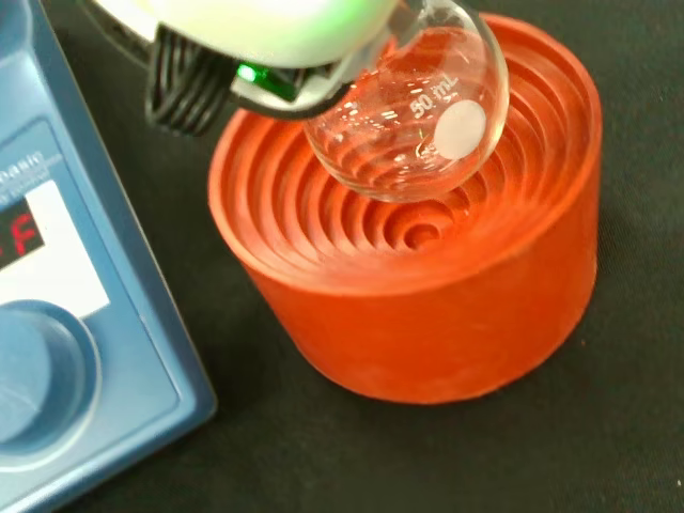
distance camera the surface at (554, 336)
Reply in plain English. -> The surface at (554, 336) sits about 162 mm away.
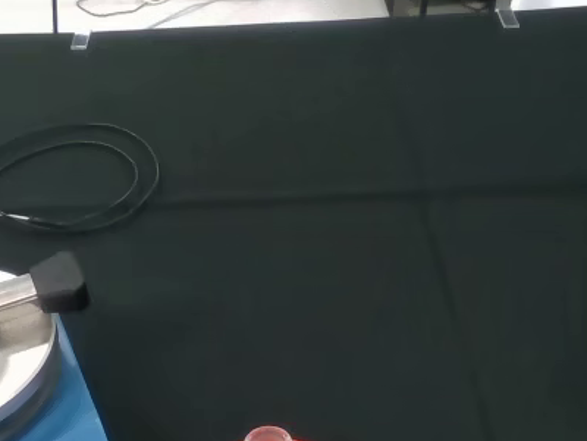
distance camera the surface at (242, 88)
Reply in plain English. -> The surface at (242, 88) sits about 938 mm away.
